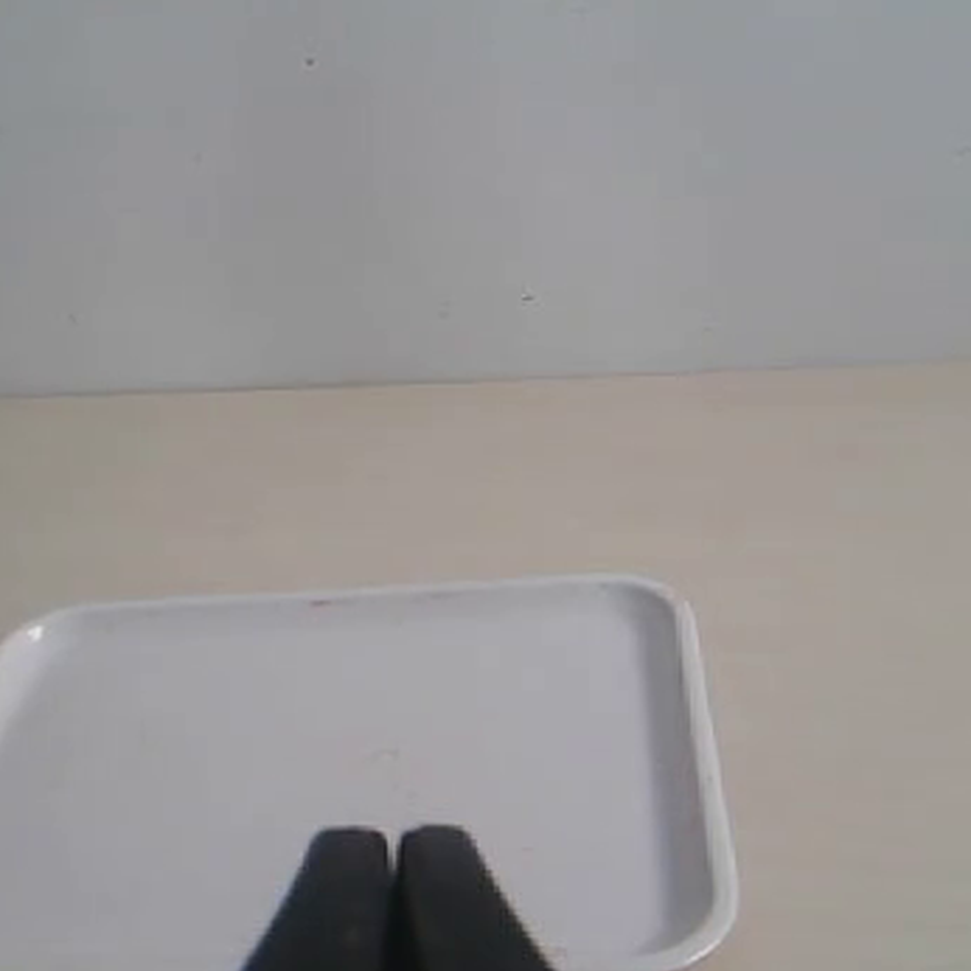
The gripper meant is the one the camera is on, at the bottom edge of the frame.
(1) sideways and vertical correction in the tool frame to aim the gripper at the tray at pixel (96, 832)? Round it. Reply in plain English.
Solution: The sideways and vertical offset from the gripper's axis to the tray at pixel (96, 832) is 9 cm to the left and 16 cm down.
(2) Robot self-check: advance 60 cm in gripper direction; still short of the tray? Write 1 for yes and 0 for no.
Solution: 0
